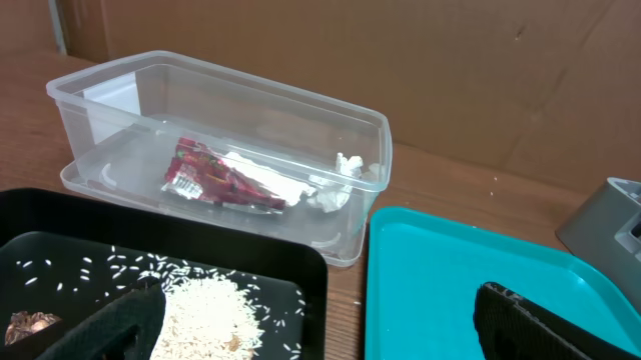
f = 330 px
The brown food scrap seen at column 27, row 324 is how far from the camera? Tell me briefly.
That's 19.3 cm.
how far forward must the claw go to be level with the black tray seen at column 61, row 228
Tell me briefly.
Around 15.6 cm forward.
From the jaws, how far left or right is the brown food scrap seen at column 27, row 324? Tell me briefly.
My estimate is 17.5 cm left.
distance gripper fingertips→the teal tray seen at column 437, row 256? Tell me briefly.
Around 30.9 cm to the teal tray seen at column 437, row 256.
Camera frame question: should the TCP go up or down to point at the brown food scrap seen at column 27, row 324? Tell me briefly.
That's a move down.
